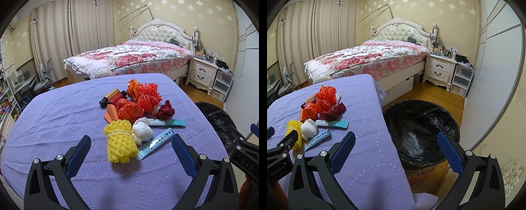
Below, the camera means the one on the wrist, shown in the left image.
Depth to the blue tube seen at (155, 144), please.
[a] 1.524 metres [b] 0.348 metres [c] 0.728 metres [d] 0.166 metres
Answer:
d
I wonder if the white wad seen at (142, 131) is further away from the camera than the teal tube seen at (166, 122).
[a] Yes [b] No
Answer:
b
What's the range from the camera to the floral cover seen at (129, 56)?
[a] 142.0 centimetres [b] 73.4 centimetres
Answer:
b
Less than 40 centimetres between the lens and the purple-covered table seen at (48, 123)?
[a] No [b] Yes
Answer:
b
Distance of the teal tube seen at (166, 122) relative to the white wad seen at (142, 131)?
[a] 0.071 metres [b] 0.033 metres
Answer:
a
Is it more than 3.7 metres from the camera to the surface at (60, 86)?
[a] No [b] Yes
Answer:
a
